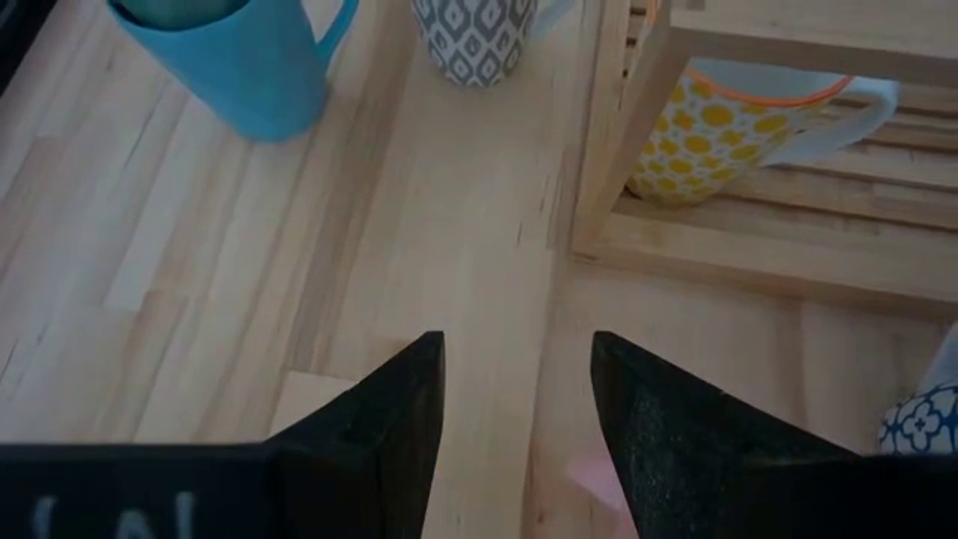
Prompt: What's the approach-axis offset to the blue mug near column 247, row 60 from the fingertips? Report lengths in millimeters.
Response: 166 mm along the approach axis.

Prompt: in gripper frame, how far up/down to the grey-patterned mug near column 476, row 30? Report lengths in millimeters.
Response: Move the gripper 92 mm up.

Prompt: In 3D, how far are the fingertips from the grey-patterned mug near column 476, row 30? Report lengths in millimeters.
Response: Something like 229 mm.

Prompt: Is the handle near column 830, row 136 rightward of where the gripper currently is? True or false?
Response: True.

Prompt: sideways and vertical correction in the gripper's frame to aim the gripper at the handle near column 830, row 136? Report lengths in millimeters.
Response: To center the handle near column 830, row 136 on the tool axis, the gripper moves 149 mm right and 39 mm up.

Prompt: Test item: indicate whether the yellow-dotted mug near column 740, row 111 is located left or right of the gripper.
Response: Looks like right.

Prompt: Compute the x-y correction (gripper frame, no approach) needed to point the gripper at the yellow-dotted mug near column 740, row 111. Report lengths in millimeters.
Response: The gripper should go 89 mm right and 51 mm up.

